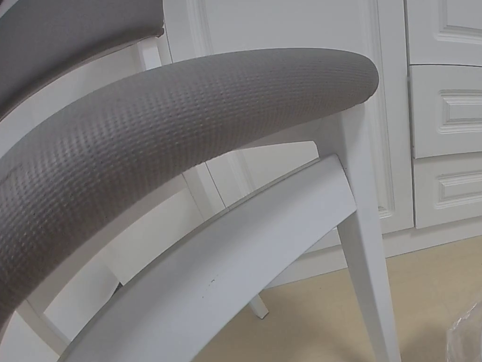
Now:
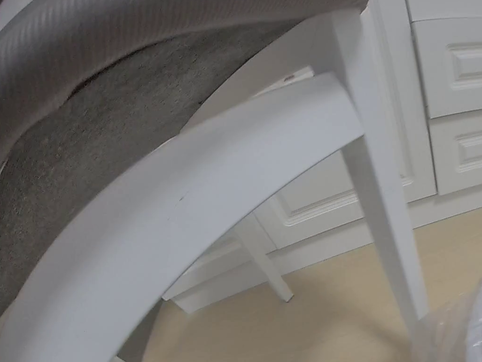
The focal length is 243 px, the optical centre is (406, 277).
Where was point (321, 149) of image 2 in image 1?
[321, 228]
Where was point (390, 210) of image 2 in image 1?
[372, 267]
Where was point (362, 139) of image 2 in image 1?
[354, 213]
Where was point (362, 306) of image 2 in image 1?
[336, 329]
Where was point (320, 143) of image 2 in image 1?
[321, 223]
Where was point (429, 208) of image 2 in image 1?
[405, 239]
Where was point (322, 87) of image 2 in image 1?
[326, 172]
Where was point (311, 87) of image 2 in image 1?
[316, 174]
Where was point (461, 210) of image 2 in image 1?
[435, 243]
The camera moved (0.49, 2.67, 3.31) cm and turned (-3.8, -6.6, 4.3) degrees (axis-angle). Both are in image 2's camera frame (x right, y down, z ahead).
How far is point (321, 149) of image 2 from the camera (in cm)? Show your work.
Match in image 1: (321, 228)
Lens distortion: too large to triangulate
Depth ≈ 10.5 cm
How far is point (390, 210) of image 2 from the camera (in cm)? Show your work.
Match in image 1: (372, 267)
Lens distortion: small
Corrected for the turn = (372, 267) rotated by (3.8, 6.6, -4.3) degrees = (399, 252)
Parallax in y = 252 − 210 = 42 px
Pixels from centre = 252 − 277 = -25 px
Depth = (focal length × move down − pixels from centre × move ahead) ÷ parallax = (243 × 2.67 − (-25) × 3.31) ÷ 42 = (648.81 − (-82.75)) ÷ 42 = 731.56 ÷ 42 = 17.4 cm
